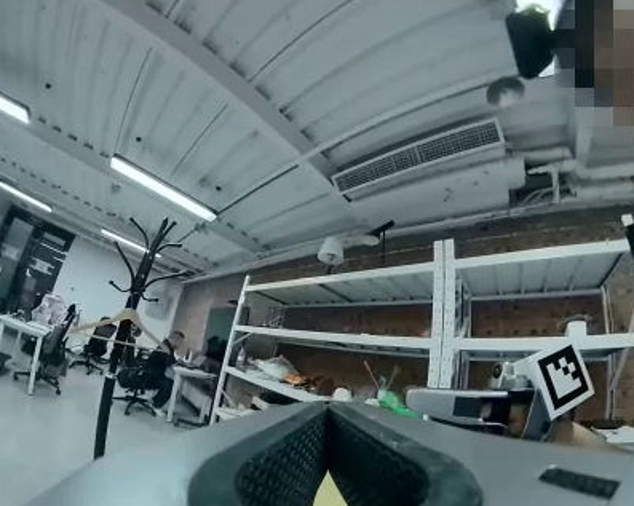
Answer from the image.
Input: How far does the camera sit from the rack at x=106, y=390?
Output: roughly 72 cm
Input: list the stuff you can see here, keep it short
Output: shelves, coat stand, hanger, desks, office chairs, a person, ceiling lights, air vent, black and white marker
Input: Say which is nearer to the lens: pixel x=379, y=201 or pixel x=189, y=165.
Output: pixel x=379, y=201
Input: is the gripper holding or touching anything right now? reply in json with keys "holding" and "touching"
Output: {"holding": null, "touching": null}
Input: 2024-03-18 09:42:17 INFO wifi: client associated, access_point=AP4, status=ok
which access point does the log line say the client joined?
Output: the client joined AP4.
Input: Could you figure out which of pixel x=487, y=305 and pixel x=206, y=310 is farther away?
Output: pixel x=206, y=310
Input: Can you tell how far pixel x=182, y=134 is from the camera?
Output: roughly 202 cm
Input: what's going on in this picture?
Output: it's a tilted wide-angle view of a workshop or office with white metal shelves along a brick wall, a black coat stand, and someone sitting at a desk in the back.
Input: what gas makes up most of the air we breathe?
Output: nitrogen
